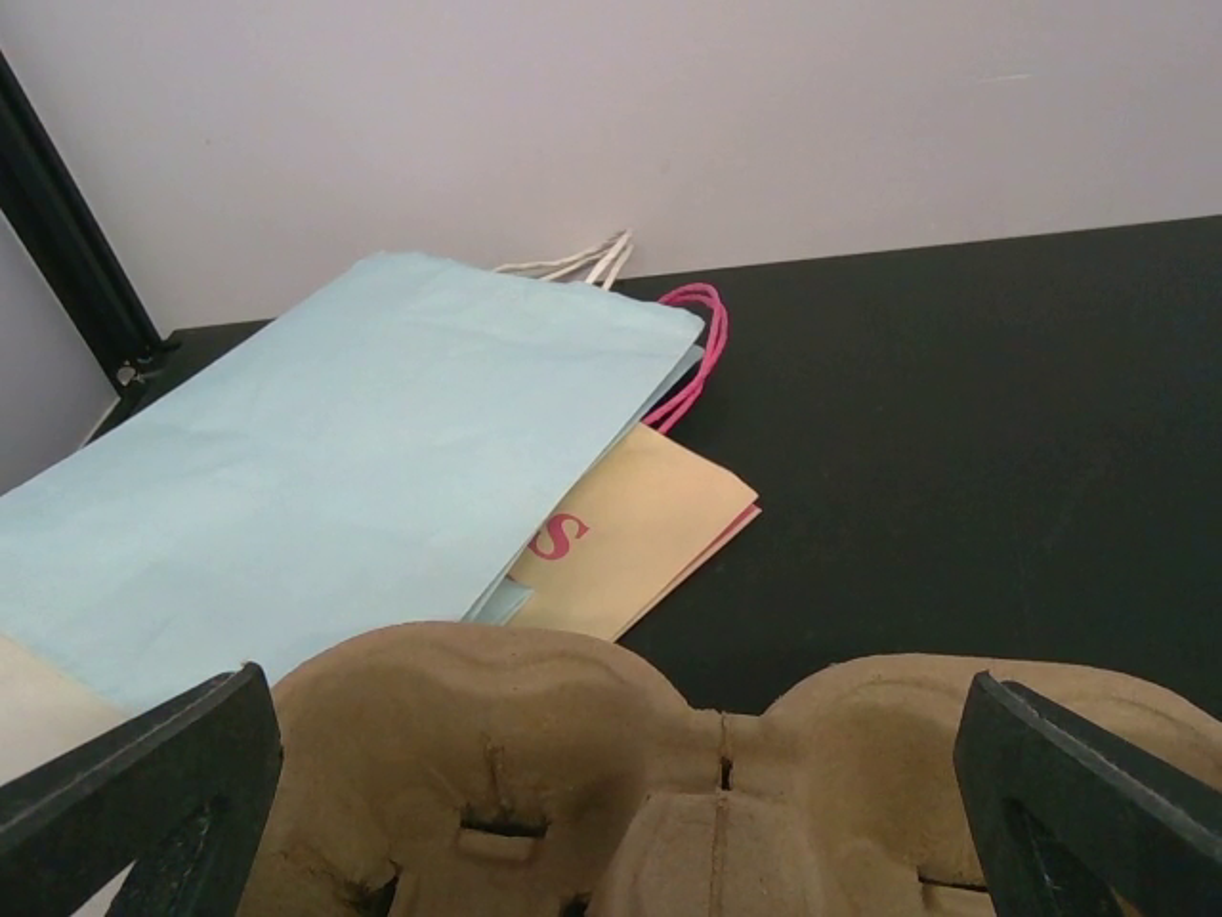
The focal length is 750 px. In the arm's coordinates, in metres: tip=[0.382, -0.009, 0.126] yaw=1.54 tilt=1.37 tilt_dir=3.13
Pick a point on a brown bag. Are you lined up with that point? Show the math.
Brown bag: pixel (655, 507)
Where the gripper would land, going straight down: (645, 898)
Gap right in the picture: about 0.004 m
Gap up in the picture: about 0.163 m
Picture right, in the arm's axes = (cos(yaw), sin(yaw)) = (cos(1.54), sin(1.54)) = (0.031, 1.000)
Picture up, in the arm's axes = (-sin(yaw), cos(yaw)) = (-1.000, 0.031)
Move = gap right * picture right + gap up * picture up = 0.004 * (0.031, 1.000) + 0.163 * (-1.000, 0.031) = (-0.163, 0.009) m
New position = tip + move = (0.382, -0.009) + (-0.163, 0.009) = (0.219, 0.000) m
Distance to move = sqrt((-0.163)^2 + 0.009^2) = 0.163 m
Lined up (within 0.02 m)? 0.163 >= 0.02, so no
